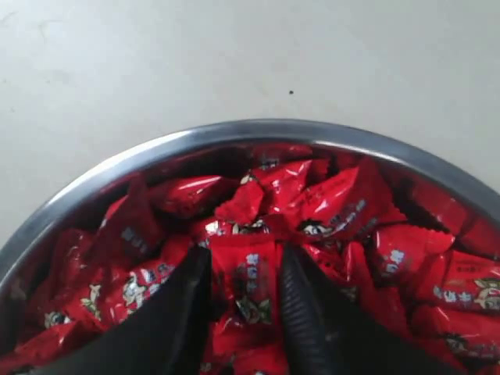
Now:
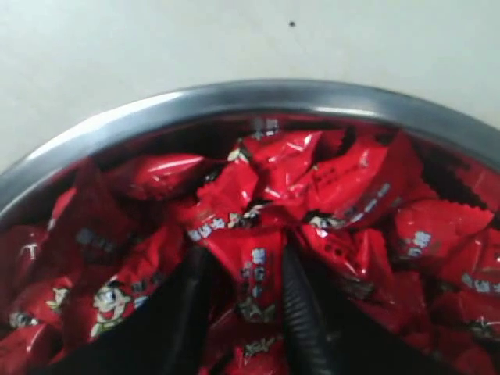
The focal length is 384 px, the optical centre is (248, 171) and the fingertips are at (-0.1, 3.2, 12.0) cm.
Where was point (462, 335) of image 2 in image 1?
[439, 345]
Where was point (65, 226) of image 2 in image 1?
[114, 225]
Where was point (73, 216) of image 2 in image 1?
[122, 216]
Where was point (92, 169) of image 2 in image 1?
[141, 181]
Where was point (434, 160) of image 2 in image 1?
[401, 190]
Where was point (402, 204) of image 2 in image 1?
[379, 225]
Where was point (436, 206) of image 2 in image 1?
[407, 229]
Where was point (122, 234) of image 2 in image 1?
[154, 240]
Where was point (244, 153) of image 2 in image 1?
[253, 178]
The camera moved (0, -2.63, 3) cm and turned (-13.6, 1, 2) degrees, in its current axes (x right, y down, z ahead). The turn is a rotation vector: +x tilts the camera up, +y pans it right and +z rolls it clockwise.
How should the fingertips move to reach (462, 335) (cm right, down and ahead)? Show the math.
In image 1: (439, 345)
Lens distortion: small
Without the rotation = (439, 345) rotated by (13.6, -1, -2) degrees = (422, 237)
Disparity in y = 237 - 335 = -98 px
Pixels from centre = 237 - 171 = 66 px
Depth = (focal length * move down - pixels from centre * move ahead) / disparity = (384 * (-2.63) - 66 * 3) / (-98) = (-1009.92 - 198) / (-98) = -1207.92 / (-98) = 12.3 cm
Right of the camera = (x - centre x) * depth / focal length = (462 - 248) * 12.3 / 384 = 6.9 cm
Down from the camera = (y - centre y) * depth / focal length = (335 - 171) * 12.3 / 384 = 5.3 cm
From the fingertips = (right, down, depth) - fingertips = (6.9, 5.3, 12.3) - (-0.1, 3.2, 12.0) = (7.0, 2.1, 0.3) cm
If I closed now, would that point be between the fingertips? no
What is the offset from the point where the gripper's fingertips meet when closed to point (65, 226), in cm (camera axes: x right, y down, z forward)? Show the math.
In image 1: (114, 225)
Lens distortion: small
Without the rotation = (114, 225) rotated by (13.6, -1, -2) degrees = (108, 138)
Disparity in y = 138 - 226 = -88 px
Pixels from centre = 138 - 171 = -33 px
Depth = (focal length * move down - pixels from centre * move ahead) / disparity = (384 * (-2.63) - (-33) * 3) / (-88) = (-1009.92 - (-99)) / (-88) = -910.92 / (-88) = 10.4 cm
Right of the camera = (x - centre x) * depth / focal length = (65 - 248) * 10.4 / 384 = -5.0 cm
Down from the camera = (y - centre y) * depth / focal length = (226 - 171) * 10.4 / 384 = 1.5 cm
From the fingertips = (right, down, depth) - fingertips = (-5.0, 1.5, 10.4) - (-0.1, 3.2, 12.0) = (-4.9, -1.7, -1.6) cm
If I closed now, would that point be between the fingertips? no
